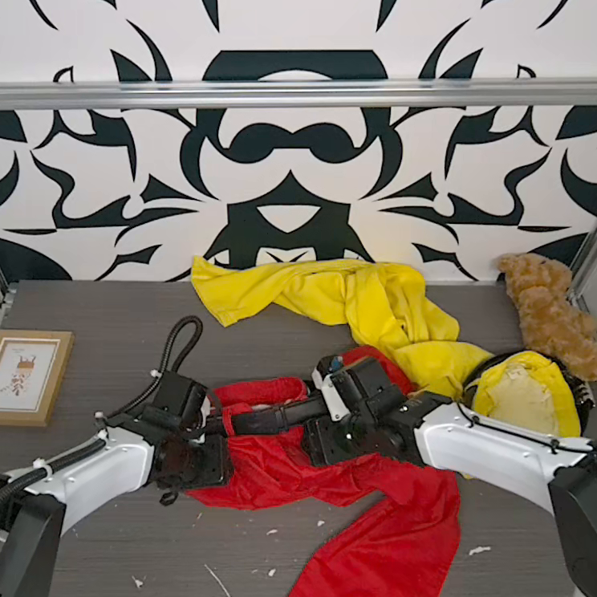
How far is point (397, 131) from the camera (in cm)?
101.5
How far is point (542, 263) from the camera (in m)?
1.151
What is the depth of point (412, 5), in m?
0.853
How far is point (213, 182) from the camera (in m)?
1.091
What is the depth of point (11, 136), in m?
1.006
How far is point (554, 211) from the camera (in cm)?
113.4
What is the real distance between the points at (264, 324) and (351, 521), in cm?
41.3
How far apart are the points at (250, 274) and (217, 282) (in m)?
0.068
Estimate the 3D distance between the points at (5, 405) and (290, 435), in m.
0.499
